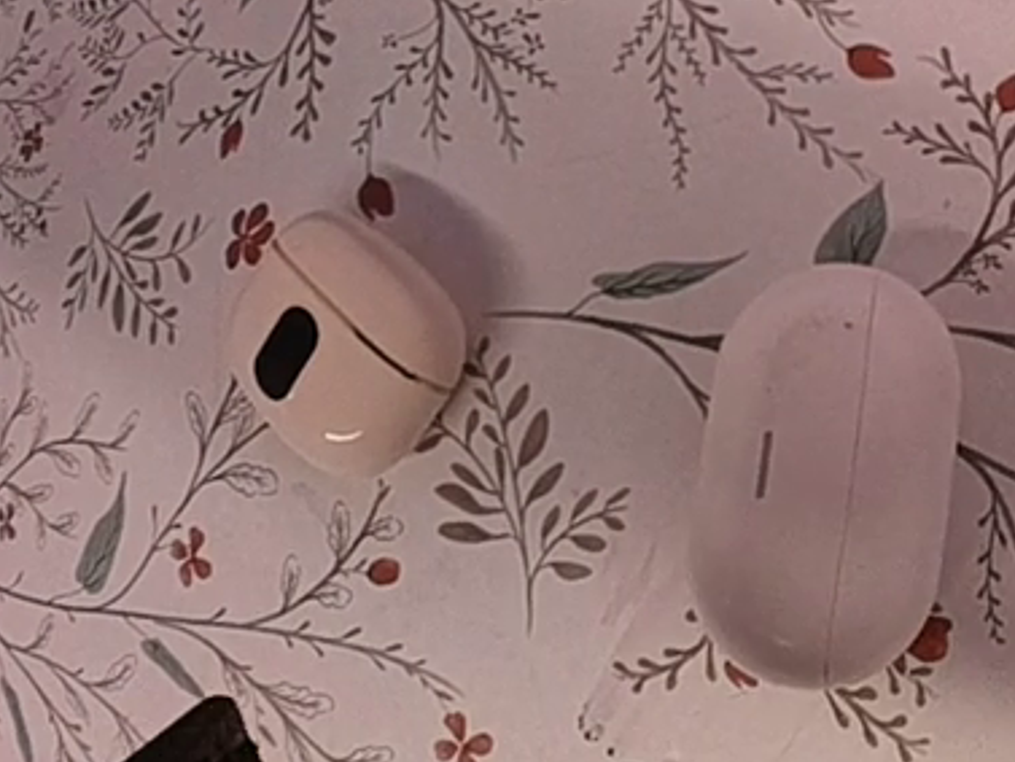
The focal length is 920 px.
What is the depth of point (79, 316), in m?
0.231
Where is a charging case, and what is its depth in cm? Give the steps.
Location: (827, 472)
Endpoints: (795, 684), (856, 263)
Span in the image = √((856 - 795)² + (684 - 263)²) = 425 px
Real span ≈ 6.5 cm
Depth = focal length × real span / span in the image = 920 × 6.5 / 425 = 14.1 cm
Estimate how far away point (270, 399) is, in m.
0.169
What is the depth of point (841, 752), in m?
0.137
